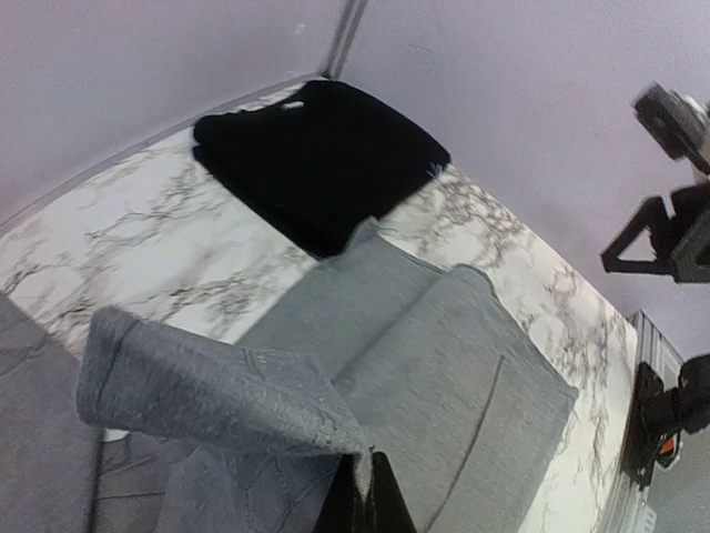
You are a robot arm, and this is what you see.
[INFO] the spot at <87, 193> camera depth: 33 cm.
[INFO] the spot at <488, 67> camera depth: 49 cm.
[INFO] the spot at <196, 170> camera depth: 39 cm.
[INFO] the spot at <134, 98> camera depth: 35 cm.
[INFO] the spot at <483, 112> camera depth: 54 cm.
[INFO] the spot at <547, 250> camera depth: 53 cm.
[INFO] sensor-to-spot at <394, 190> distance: 45 cm.
